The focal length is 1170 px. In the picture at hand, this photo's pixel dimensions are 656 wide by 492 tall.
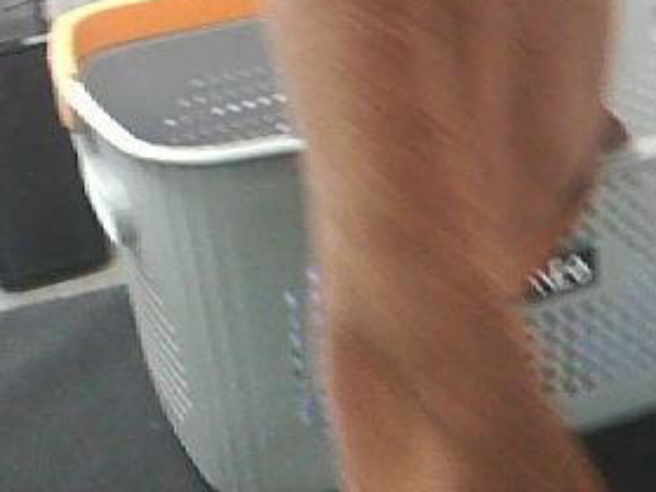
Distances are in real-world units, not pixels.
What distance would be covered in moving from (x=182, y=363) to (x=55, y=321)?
0.17 metres

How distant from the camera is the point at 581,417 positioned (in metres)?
0.50

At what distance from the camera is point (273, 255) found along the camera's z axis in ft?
1.33

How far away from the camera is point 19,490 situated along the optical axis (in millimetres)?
487

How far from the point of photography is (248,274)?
40.6 centimetres

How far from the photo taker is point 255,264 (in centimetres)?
40.5

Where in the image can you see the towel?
(429, 201)

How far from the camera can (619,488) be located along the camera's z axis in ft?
1.53

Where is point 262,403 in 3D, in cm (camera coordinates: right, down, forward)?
(-2.5, 5.9, 43.8)

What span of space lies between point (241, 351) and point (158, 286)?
0.04 m

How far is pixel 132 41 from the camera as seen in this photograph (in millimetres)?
585

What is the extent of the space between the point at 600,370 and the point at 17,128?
5.072 ft

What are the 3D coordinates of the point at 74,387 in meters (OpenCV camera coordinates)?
(-0.117, 0.065, 0.539)

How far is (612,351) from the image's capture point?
0.49m

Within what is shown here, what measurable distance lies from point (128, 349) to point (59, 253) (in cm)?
150.1
